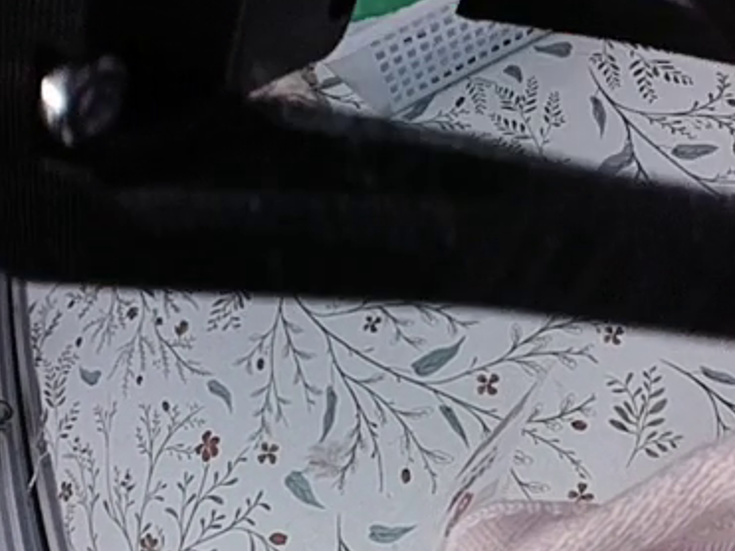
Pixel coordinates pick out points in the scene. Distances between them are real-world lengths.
The direct distance between the point at (601, 395) and the point at (492, 84) works out to 26.2 cm.
From where the picture was taken, the point at (173, 530) is about 39.8 cm away.
From where the picture was taken, the point at (601, 395) is about 34.4 cm away.
